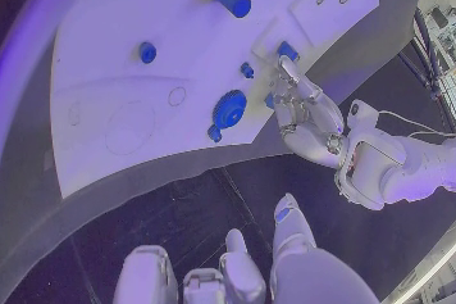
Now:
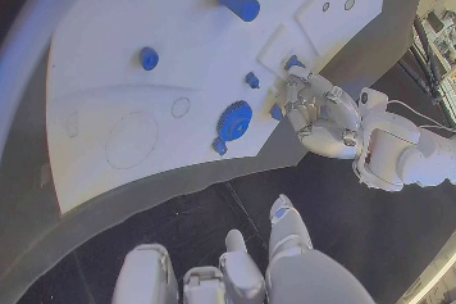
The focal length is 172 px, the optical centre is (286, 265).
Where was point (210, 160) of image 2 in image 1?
[206, 147]
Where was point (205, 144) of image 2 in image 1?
[201, 131]
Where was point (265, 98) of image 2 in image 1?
[260, 87]
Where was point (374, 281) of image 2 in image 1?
[369, 271]
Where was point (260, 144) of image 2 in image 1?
[255, 132]
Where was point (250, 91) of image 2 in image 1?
[245, 81]
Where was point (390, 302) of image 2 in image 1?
[384, 292]
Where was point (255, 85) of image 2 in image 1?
[250, 75]
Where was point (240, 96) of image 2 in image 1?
[234, 86]
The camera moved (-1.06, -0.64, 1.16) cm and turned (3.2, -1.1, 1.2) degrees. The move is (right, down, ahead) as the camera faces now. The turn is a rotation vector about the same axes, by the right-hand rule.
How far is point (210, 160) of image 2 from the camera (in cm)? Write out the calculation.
Match in image 1: (206, 147)
Lens distortion: too large to triangulate
Depth by eye ≈ 28.0 cm
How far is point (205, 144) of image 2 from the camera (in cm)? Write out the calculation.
Match in image 1: (201, 131)
Lens distortion: too large to triangulate
Depth by eye ≈ 23.0 cm
